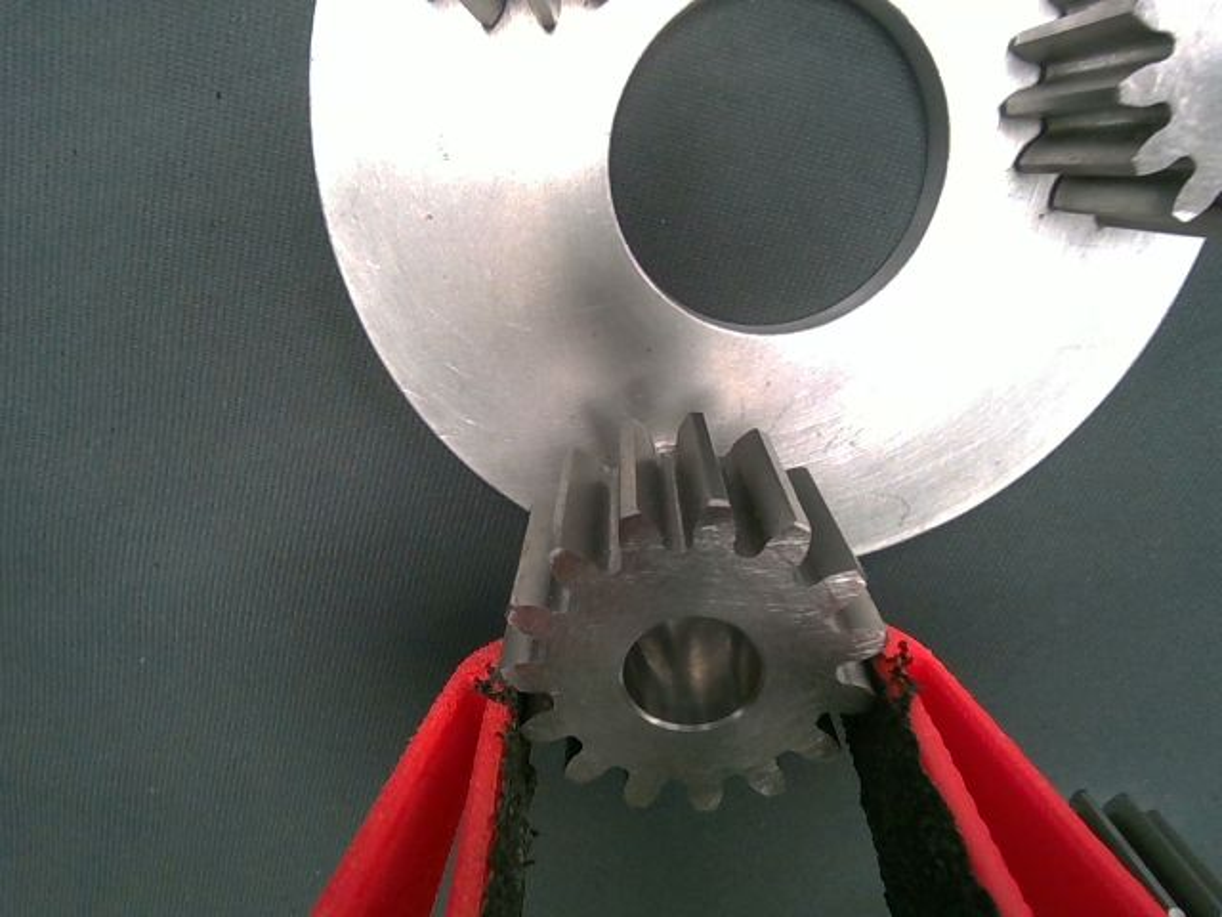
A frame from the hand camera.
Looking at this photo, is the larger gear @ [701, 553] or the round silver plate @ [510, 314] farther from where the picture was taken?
round silver plate
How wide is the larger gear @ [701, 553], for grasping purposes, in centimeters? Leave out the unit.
3.8
